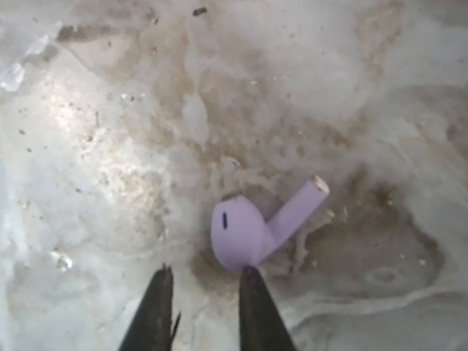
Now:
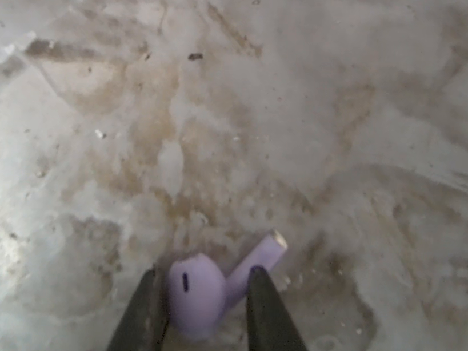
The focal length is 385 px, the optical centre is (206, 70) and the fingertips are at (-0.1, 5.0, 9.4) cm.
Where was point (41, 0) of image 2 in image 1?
out of view
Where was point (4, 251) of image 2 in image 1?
[74, 203]
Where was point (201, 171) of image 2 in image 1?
[224, 119]
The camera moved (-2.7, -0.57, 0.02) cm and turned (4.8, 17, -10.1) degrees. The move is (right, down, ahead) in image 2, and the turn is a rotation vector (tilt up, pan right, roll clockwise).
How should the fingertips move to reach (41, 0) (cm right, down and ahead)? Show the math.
Same point in image 1: out of view, so can't triangulate
Depth by eye ~ 9.2 cm
Right of the camera = (x - centre x) * depth / focal length = (41 - 206) * 9.2 / 385 = -3.9 cm
Down from the camera = (y - centre y) * depth / focal length = (0 - 70) * 9.2 / 385 = -1.7 cm
From the fingertips = (right, down, depth) - fingertips = (-3.9, -1.7, 9.2) - (-0.1, 5.0, 9.4) = (-3.8, -6.7, -0.2) cm
Between the fingers? no
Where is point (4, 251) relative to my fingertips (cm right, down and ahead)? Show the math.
Same point in image 1: (74, 203)
Lens distortion: small
With the camera's turn undone = (74, 203) rotated by (-4.8, -17, 10.1) degrees = (-112, 226)
Shift in x = -112 - 4 = -116 px
Pixels from centre = -112 - 206 = -318 px
Depth = (focal length * move right - pixels from centre * move ahead) / shift = (385 * (-2.7) - (-318) * 0.02) / (-116) = (-1039.5 - (-6.36)) / (-116) = -1033.14 / (-116) = 8.9 cm
Right of the camera ~ -4.7 cm
Down from the camera ~ 3.9 cm
From the fingertips = (right, down, depth) - fingertips = (-4.7, 3.9, 8.9) - (-0.1, 5.0, 9.4) = (-4.6, -1.1, -0.5) cm
Between the fingers? maybe
